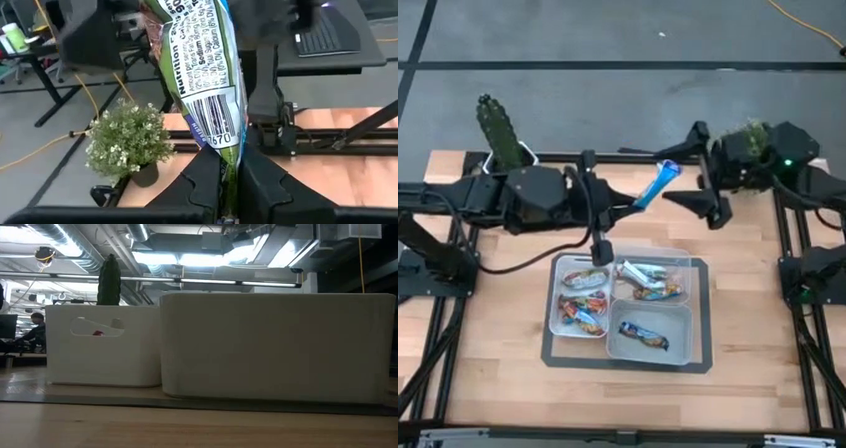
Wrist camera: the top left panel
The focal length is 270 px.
Prompt: What's the minimum gripper opening that fits around the small leafy plant near (x=128, y=142)?
Response: About 19.4 centimeters, judging by the image.

Prompt: From the camera, how far is the blue-and-green foil granola bar near (x=194, y=47)?
Response: 10.0 centimeters, roughly.

Prompt: How far away does the small leafy plant near (x=128, y=142) sit from the point where this was shot?
Response: Somewhere near 55.2 centimeters.

